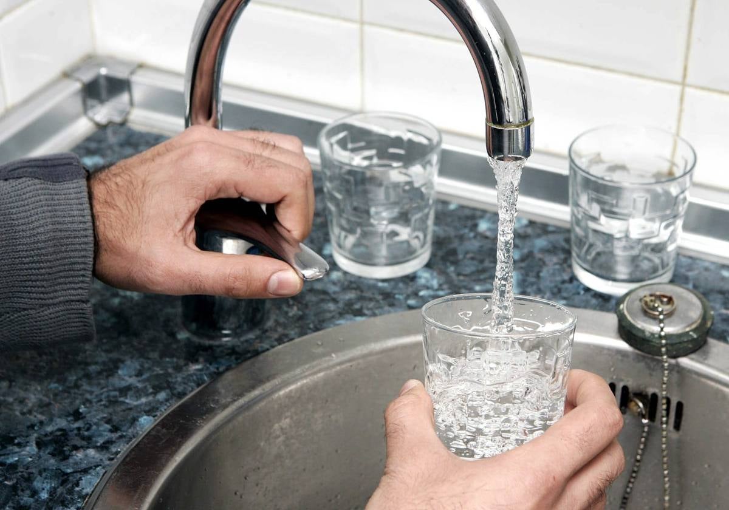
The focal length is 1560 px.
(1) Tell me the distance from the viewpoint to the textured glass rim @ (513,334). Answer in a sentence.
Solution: The camera's distance to the textured glass rim @ (513,334) comes out to 76.2cm.
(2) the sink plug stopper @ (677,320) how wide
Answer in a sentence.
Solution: The physical width of the sink plug stopper @ (677,320) comes out to 5.3cm.
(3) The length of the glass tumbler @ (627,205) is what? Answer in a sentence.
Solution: At its longest, the glass tumbler @ (627,205) measures roughly 10.1cm.
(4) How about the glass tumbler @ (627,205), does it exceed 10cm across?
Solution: no
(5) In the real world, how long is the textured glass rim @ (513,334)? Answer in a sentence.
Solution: A ruler laid along the textured glass rim @ (513,334) would read about 7.7cm.
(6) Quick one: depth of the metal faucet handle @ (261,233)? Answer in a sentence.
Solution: The depth at the metal faucet handle @ (261,233) is 85.7cm.
